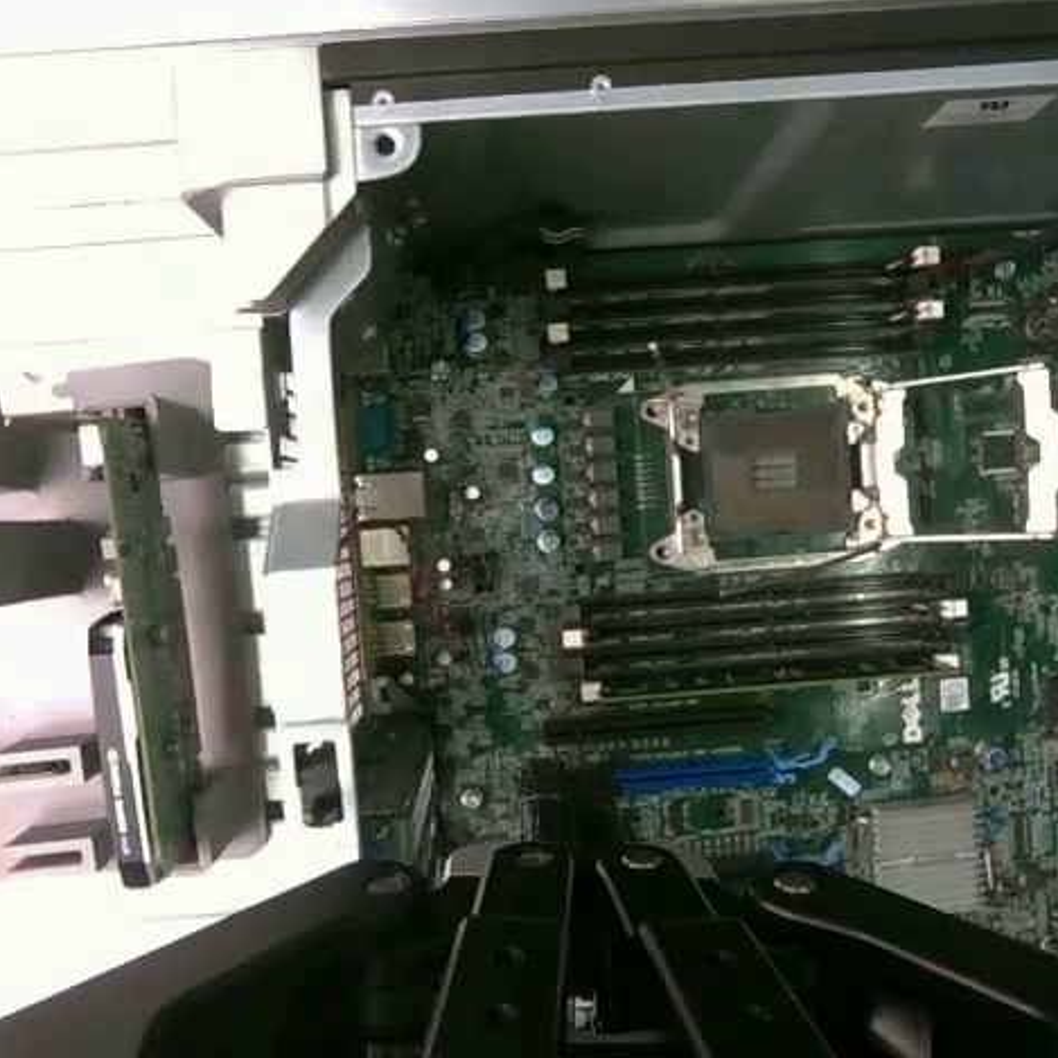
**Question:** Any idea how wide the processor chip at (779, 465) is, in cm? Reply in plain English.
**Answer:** The processor chip at (779, 465) is approximately 5.8 cm in width.

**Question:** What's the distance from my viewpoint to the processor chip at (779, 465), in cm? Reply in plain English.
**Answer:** The depth of the processor chip at (779, 465) is 35.1 cm.

